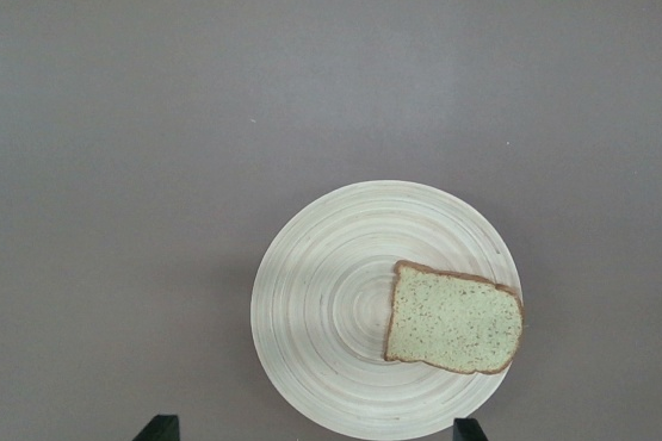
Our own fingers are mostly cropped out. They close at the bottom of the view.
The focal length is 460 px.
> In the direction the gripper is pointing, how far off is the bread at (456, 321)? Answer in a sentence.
The axial distance from the jaws to the bread at (456, 321) is 33.0cm.
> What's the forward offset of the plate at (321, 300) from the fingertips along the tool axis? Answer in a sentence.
Along the tool axis, the plate at (321, 300) sits beyond the tool tip by 36.2cm.
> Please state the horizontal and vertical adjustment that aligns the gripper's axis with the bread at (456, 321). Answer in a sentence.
In the gripper's own frame, pointing the fingers straight at the bread at (456, 321) calls for a shift of 12.7cm to the right and 4.1cm down.
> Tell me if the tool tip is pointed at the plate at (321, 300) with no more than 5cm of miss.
Yep
